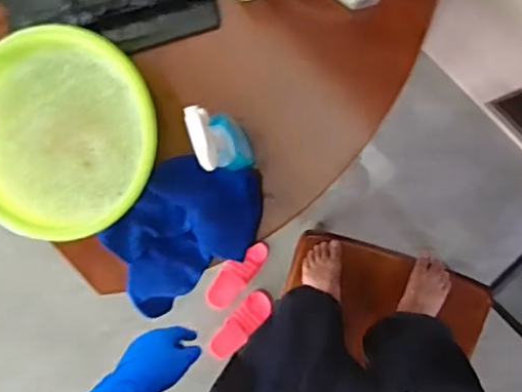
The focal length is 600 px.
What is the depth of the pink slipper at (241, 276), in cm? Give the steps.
Edges: (259, 242), (212, 307)
Physical span parallel to the image plane ≈ 22.8 cm
Span in the image = √((259 − 212)² + (307 − 242)²) = 80 px
Depth = focal length × physical span / span in the image = 600 × 22.8 / 80 = 171.0 cm
